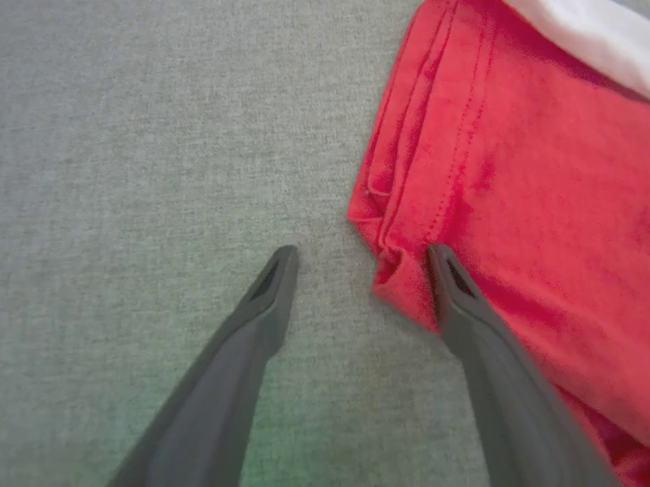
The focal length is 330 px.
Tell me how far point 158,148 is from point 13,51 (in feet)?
0.334

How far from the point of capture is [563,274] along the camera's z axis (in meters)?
0.106

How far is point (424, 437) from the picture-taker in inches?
3.47

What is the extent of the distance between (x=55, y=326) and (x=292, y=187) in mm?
86

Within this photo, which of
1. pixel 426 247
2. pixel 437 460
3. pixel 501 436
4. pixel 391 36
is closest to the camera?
pixel 501 436

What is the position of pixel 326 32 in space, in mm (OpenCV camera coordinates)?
(0, -88, 134)

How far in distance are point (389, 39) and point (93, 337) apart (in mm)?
150

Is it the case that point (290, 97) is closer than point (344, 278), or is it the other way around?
point (344, 278)

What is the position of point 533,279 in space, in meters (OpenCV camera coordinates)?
(0.069, 0.012, 0.105)

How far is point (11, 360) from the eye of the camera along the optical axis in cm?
10.6

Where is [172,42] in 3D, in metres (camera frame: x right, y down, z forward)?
(-0.065, -0.086, 0.140)

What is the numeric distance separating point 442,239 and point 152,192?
3.96 inches

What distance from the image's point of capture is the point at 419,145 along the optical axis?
0.372 feet

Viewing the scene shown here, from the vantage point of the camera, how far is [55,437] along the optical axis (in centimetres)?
9.8

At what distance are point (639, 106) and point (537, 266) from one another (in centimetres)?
8.1

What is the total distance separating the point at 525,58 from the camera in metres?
0.125

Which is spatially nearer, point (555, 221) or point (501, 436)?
point (501, 436)

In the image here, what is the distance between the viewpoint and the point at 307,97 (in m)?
0.124

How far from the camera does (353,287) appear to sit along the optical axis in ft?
0.337

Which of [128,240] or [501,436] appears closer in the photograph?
[501,436]

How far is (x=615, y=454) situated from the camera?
9.2 centimetres

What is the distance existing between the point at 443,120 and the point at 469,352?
0.271ft

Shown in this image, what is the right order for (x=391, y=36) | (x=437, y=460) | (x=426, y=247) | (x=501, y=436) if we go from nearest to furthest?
(x=501, y=436) → (x=437, y=460) → (x=426, y=247) → (x=391, y=36)
